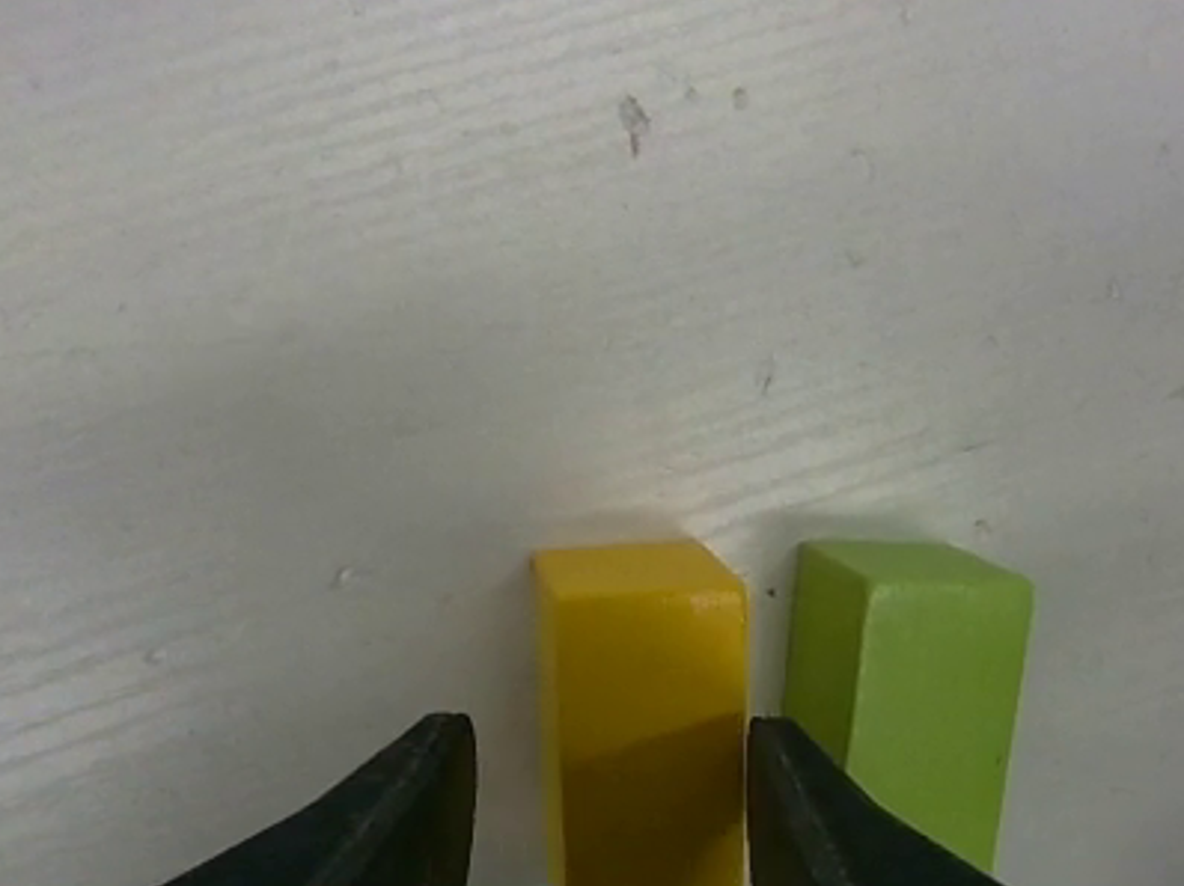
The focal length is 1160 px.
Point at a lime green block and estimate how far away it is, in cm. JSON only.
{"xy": [908, 697], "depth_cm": 15.3}
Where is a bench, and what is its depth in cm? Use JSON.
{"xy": [587, 242], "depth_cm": 15.3}
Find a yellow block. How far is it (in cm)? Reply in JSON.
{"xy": [644, 747], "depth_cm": 13.6}
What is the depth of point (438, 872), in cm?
12.1
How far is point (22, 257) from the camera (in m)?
0.139
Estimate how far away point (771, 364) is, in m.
0.163
